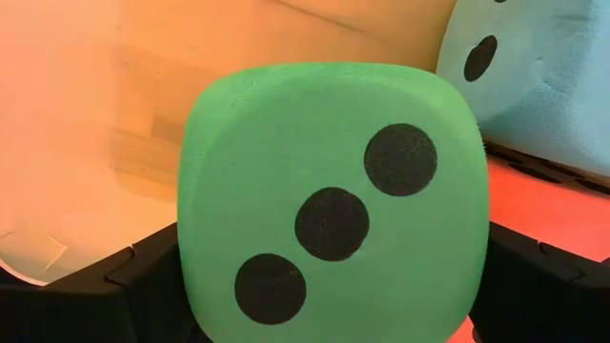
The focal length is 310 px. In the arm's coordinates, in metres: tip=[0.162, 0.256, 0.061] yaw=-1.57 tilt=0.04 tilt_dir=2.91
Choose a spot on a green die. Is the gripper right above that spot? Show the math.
Green die: at (334, 193)
Spot straight below the gripper: (334, 222)
Offset right in the image ≈ -0.003 m
Offset up in the image ≈ 0.027 m
Image right, in the arm's axes = (cos(yaw), sin(yaw)) = (cos(-1.57), sin(-1.57)) = (0.001, -1.000)
Image up, in the arm's axes = (-sin(yaw), cos(yaw)) = (1.000, 0.001)
Move = offset right × image right + offset up × image up = -0.003 × (0.001, -1.000) + 0.027 × (1.000, 0.001) = (0.027, 0.003) m
New position = tip + move = (0.162, 0.256) + (0.027, 0.003) = (0.189, 0.259) m
Length of the move = √(0.027² + 0.003²) = 0.027 m
Lined up (within 0.02 m)? 0.027 ≥ 0.02, so no
